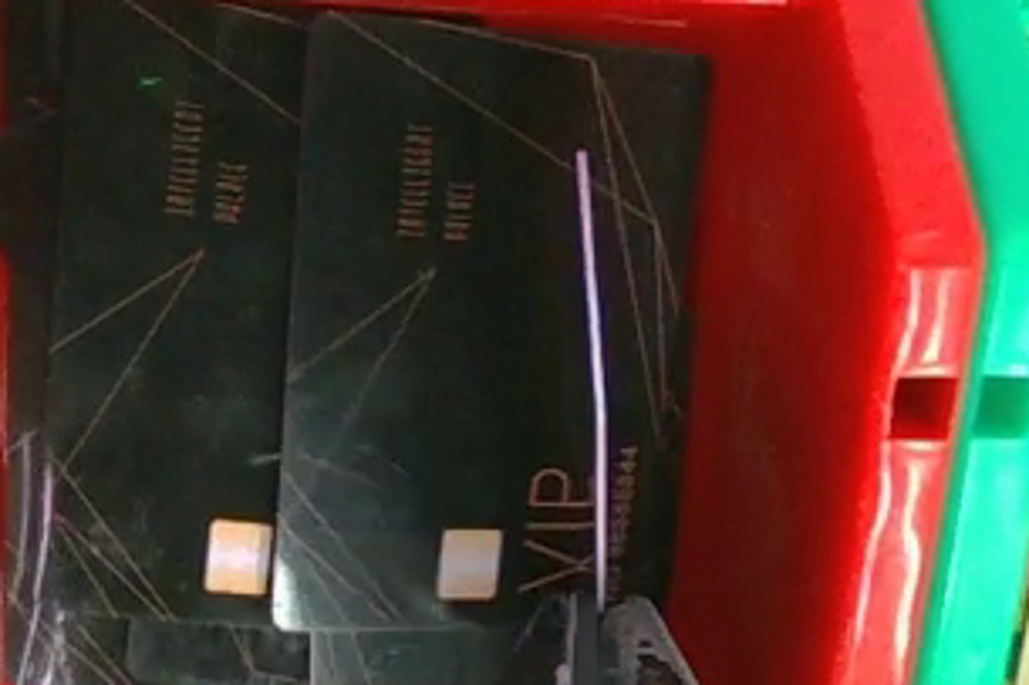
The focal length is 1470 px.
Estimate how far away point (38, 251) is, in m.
0.190
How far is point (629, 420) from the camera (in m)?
0.210
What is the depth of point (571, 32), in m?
0.195
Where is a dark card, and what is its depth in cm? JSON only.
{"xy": [180, 62], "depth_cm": 17.9}
